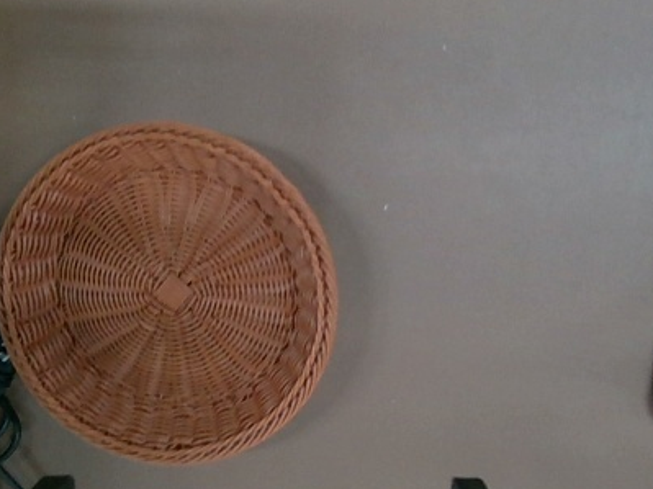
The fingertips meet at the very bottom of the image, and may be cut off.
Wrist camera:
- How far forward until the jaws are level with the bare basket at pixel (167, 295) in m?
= 0.407
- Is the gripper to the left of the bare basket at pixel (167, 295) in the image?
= No.
